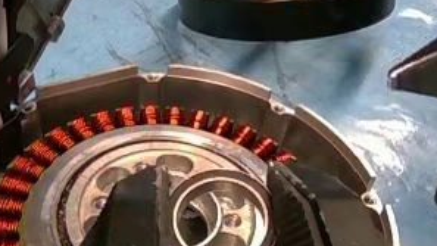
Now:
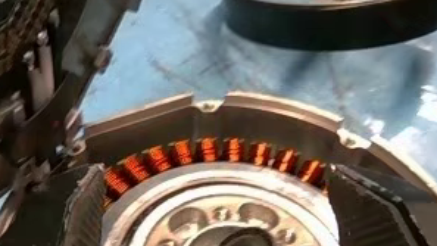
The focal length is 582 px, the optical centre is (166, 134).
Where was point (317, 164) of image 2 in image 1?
[249, 129]
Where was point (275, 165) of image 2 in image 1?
[211, 129]
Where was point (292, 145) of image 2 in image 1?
[227, 112]
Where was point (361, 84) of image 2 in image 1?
[303, 76]
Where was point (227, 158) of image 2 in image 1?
[167, 121]
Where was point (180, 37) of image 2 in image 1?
[138, 31]
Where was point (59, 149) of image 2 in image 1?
[13, 107]
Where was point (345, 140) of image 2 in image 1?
[275, 107]
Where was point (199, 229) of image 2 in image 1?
hidden
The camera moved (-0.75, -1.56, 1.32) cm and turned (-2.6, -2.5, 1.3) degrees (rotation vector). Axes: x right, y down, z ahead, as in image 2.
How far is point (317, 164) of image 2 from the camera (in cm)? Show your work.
Same point in image 1: (249, 129)
Lens distortion: small
Without the rotation = (249, 129) rotated by (2.6, 2.5, -1.3) degrees = (275, 100)
Disparity in y = 100 - 164 = -64 px
Pixels from centre = 100 - 134 = -34 px
Depth = (focal length * move down - pixels from centre * move ahead) / disparity = (582 * (-1.56) - (-34) * 1.32) / (-64) = (-907.92 - (-44.88)) / (-64) = -863.04 / (-64) = 13.5 cm
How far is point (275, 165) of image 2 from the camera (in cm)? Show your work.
Same point in image 1: (211, 129)
Lens distortion: small
Without the rotation = (211, 129) rotated by (2.6, 2.5, -1.3) degrees = (236, 101)
Disparity in y = 101 - 165 = -64 px
Pixels from centre = 101 - 134 = -33 px
Depth = (focal length * move down - pixels from centre * move ahead) / disparity = (582 * (-1.56) - (-33) * 1.32) / (-64) = (-907.92 - (-43.56)) / (-64) = -864.36 / (-64) = 13.5 cm
